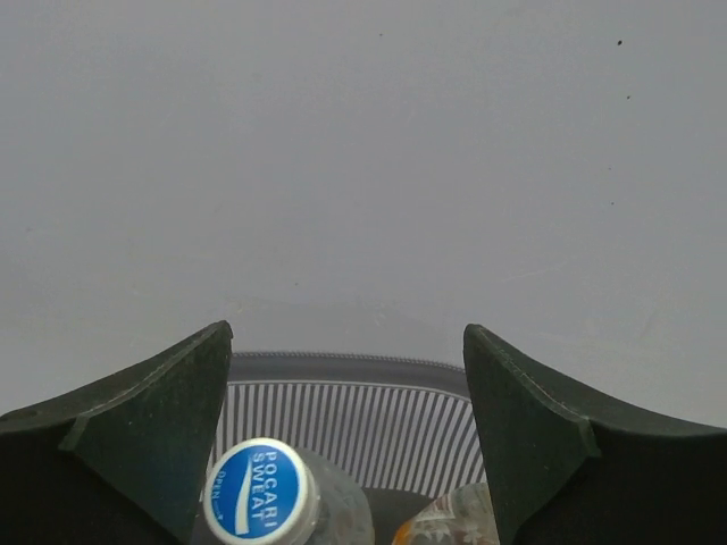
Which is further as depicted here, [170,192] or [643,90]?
[170,192]

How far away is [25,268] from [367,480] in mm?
285

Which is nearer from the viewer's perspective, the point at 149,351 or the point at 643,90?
the point at 643,90

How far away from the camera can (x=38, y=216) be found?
0.30m

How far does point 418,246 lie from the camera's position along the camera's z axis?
293mm

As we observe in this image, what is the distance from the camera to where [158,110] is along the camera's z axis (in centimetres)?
26.9

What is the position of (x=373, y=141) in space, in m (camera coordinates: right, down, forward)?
(0.004, -0.083, 0.270)

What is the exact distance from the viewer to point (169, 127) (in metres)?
0.27

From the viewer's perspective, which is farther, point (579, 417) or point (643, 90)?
point (643, 90)

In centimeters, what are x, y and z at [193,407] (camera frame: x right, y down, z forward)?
(-4.6, 3.4, 11.7)

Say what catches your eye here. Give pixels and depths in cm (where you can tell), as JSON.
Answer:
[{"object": "blue-capped bottle", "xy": [259, 492]}, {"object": "orange-tinted bottle", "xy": [448, 522], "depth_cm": 22.4}]

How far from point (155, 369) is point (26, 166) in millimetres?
271

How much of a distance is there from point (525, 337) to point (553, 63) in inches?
6.96

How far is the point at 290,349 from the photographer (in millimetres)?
331

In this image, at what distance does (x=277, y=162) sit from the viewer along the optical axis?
0.28 meters

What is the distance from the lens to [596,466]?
0.06 m

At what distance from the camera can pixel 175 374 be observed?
0.346 feet

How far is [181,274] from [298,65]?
0.527ft
